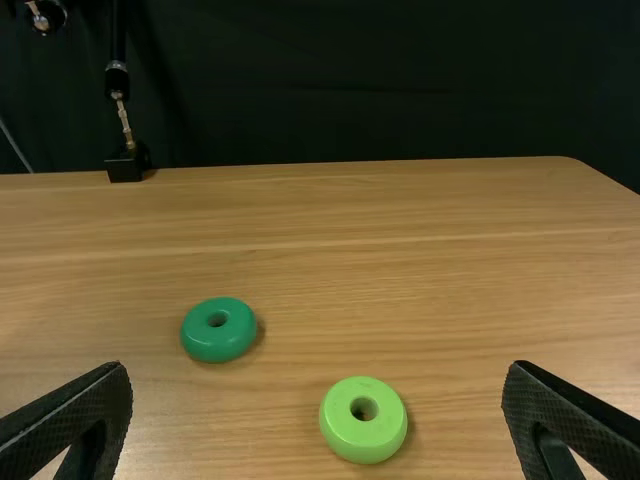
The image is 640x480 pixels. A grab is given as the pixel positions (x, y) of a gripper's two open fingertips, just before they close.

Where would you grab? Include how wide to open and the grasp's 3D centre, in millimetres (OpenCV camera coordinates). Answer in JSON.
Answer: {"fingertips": [[303, 417], [422, 437]], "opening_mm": 74, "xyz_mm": [30, 115, 240]}

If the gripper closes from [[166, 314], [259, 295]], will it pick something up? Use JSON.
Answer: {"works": false, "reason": "slips"}

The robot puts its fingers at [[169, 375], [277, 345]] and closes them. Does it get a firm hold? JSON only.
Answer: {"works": false, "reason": "slips"}

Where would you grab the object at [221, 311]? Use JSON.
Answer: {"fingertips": [[168, 348], [269, 323]]}

